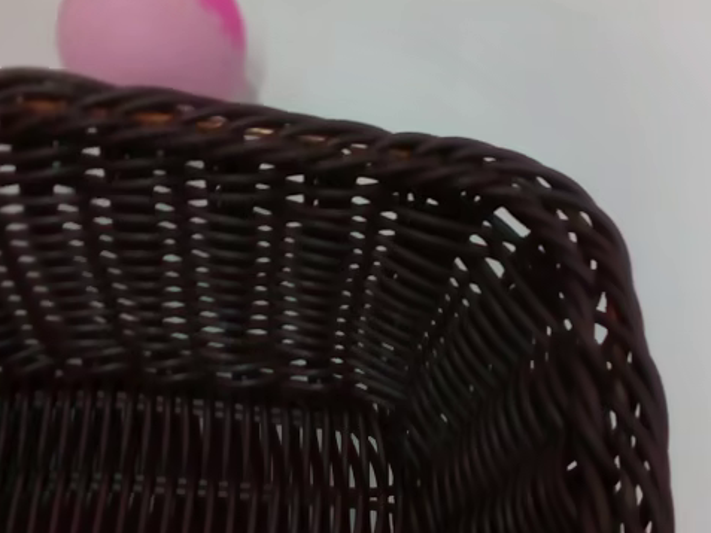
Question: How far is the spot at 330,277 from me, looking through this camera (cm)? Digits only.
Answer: 30.8

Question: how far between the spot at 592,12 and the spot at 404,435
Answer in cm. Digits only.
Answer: 28.8

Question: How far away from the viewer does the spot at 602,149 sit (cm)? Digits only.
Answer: 46.6

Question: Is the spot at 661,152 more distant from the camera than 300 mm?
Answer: yep

